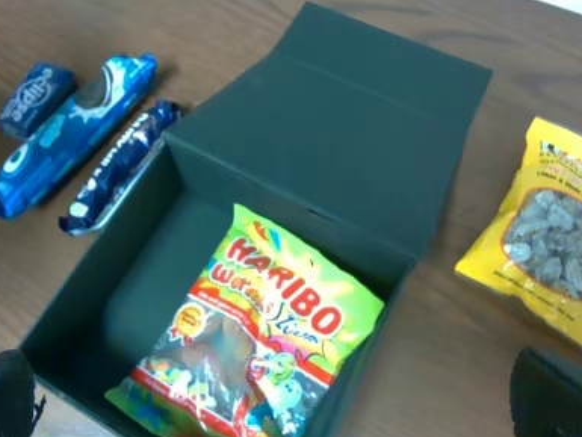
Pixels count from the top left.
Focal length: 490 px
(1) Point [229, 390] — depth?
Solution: Approx. 33.1 centimetres.
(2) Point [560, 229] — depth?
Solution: Approx. 38.4 centimetres.
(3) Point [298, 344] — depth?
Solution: Approx. 36.3 centimetres.
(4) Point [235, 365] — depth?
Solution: Approx. 34.5 centimetres.
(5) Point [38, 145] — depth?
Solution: Approx. 39.6 centimetres.
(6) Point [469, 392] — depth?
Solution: Approx. 36.7 centimetres.
